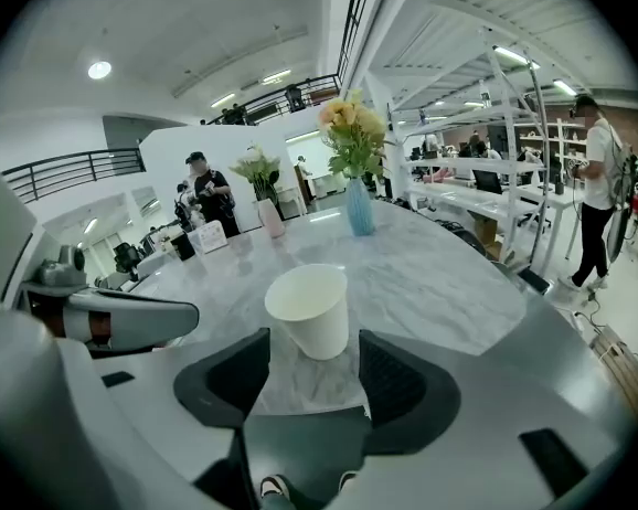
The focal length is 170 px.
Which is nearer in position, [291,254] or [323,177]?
[291,254]

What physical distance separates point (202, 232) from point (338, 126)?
2.138 feet

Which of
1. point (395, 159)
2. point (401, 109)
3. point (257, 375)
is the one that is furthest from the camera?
point (395, 159)

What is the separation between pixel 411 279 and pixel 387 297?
0.147 ft

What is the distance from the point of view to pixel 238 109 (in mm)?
3648

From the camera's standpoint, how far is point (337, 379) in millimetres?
129

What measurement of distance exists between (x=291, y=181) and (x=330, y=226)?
331.2 centimetres

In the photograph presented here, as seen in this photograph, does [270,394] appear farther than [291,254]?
No

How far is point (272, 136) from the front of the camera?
3.055 meters

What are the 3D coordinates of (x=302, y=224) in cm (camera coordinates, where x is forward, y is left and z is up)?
(58.3, 5.6, 10.8)

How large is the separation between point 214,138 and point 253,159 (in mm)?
3909

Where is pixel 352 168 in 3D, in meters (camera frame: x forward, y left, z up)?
(0.304, -0.068, 0.171)

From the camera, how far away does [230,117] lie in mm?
3714

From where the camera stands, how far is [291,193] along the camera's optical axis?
3.229 metres

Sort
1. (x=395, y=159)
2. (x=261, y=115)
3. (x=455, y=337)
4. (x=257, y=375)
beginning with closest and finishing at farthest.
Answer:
(x=257, y=375) < (x=455, y=337) < (x=395, y=159) < (x=261, y=115)

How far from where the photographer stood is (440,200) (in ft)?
5.519

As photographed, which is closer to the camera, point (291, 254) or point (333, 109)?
point (333, 109)

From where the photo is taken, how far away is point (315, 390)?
0.124 m

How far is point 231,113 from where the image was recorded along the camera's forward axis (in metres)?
3.655

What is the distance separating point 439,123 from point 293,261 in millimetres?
2053

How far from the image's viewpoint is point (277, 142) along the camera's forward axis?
311.5 cm

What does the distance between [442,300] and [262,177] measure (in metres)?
0.547

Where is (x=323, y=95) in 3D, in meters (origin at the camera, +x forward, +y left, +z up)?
(3.676, -0.196, 4.585)
